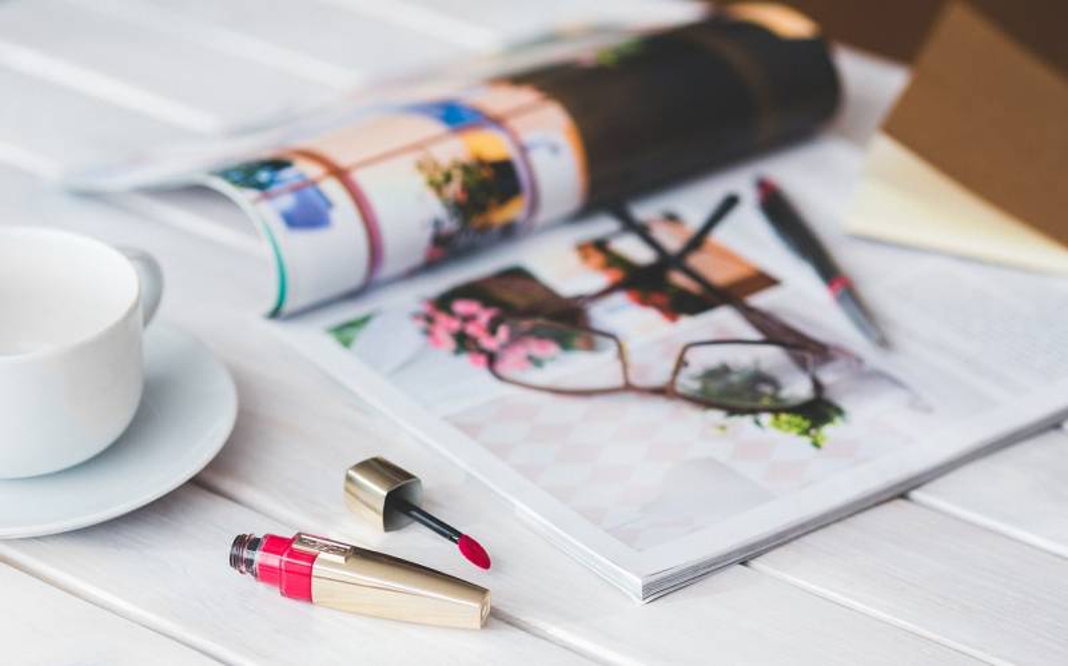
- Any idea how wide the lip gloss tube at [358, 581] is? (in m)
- 0.019 metres
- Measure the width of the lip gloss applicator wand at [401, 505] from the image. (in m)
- 0.021 metres
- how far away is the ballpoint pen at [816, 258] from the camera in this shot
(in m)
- 0.795 metres
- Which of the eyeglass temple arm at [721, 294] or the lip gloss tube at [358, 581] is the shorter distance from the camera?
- the lip gloss tube
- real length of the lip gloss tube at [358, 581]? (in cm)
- 8.3 centimetres
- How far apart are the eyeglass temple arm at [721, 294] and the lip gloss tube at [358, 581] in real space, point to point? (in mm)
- 229 millimetres
